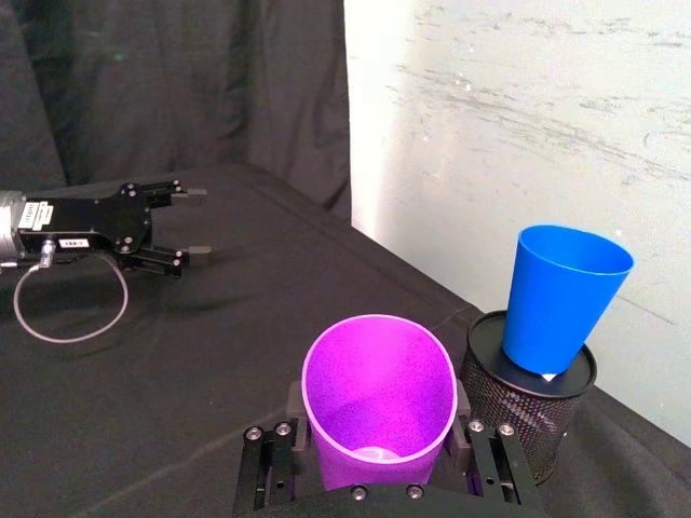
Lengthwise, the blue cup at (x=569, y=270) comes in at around 96 mm.
